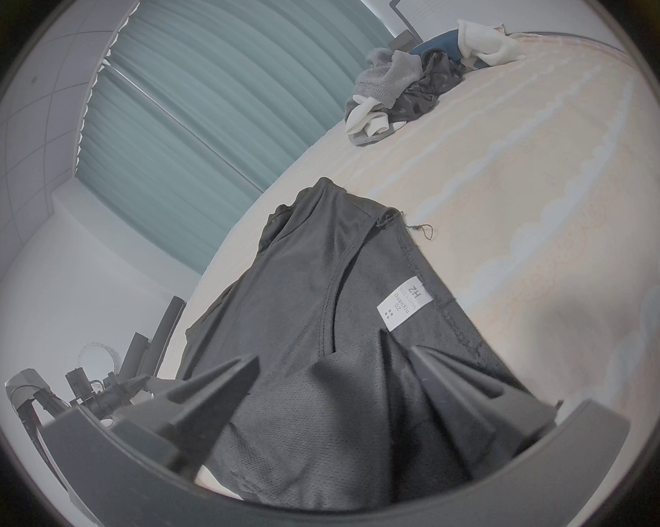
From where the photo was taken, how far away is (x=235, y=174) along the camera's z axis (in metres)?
1.501

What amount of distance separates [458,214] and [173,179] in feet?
7.606

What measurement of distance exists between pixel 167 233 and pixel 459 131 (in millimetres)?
2779

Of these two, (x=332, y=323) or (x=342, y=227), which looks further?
(x=342, y=227)

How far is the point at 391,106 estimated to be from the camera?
0.231m

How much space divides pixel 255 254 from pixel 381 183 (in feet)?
0.983

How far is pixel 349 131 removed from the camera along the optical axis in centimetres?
30.4

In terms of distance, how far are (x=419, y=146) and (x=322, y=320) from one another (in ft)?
0.740

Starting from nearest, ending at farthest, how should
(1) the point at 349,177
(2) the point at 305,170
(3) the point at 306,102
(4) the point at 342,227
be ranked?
(4) the point at 342,227 → (1) the point at 349,177 → (2) the point at 305,170 → (3) the point at 306,102

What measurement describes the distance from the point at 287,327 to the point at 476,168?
0.212 meters

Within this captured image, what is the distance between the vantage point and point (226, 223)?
1875 millimetres

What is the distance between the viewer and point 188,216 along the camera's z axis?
1749 mm

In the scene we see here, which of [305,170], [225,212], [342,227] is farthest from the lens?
[225,212]

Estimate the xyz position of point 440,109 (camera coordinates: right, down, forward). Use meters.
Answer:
(0.176, -0.244, 0.209)

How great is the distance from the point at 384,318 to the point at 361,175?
8.35 inches

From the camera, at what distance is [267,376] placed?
14.0cm

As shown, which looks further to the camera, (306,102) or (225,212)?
(225,212)

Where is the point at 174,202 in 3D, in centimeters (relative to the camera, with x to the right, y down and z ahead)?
(-173.3, -67.5, 160.3)

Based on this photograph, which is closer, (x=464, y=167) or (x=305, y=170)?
(x=464, y=167)

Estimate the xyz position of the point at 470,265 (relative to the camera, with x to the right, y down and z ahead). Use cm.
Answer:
(7.8, 0.1, 8.7)

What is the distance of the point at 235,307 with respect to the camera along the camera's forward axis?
0.273 m

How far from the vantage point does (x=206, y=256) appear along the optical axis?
2.203 m

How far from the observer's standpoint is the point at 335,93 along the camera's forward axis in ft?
3.609
